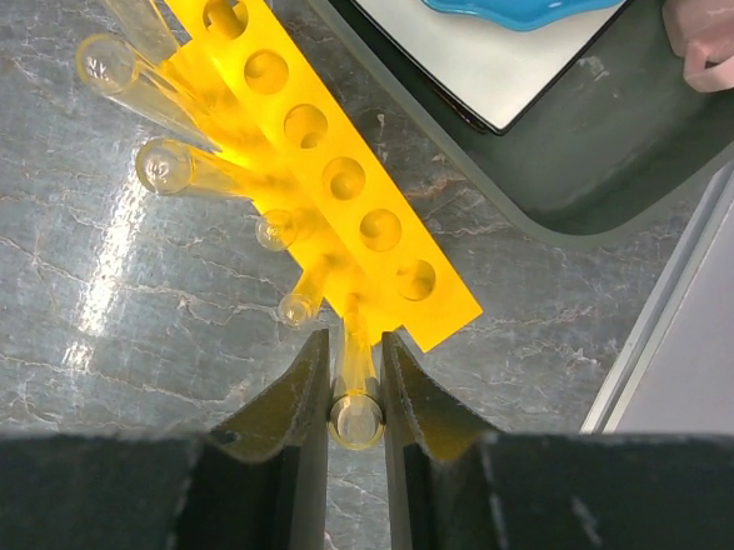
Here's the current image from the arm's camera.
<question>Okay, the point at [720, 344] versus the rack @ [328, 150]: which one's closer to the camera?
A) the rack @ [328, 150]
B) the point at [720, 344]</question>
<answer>A</answer>
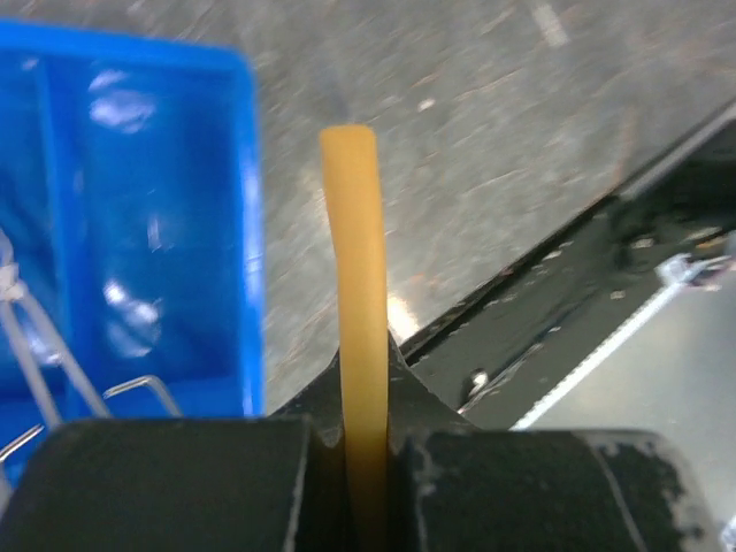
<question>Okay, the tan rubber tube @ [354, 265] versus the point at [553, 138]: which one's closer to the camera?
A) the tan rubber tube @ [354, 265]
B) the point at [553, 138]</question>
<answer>A</answer>
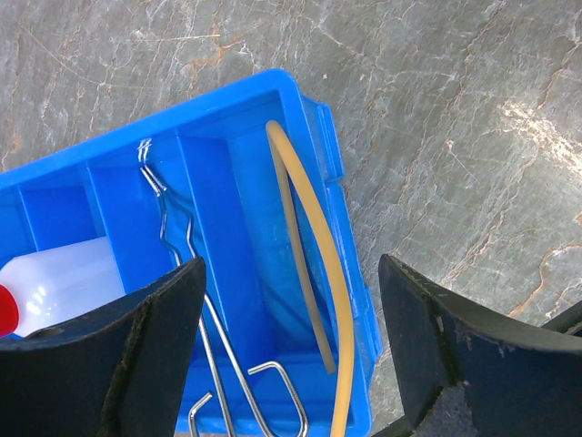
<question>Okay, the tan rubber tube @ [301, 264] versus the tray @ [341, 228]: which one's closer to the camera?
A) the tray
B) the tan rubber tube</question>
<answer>A</answer>
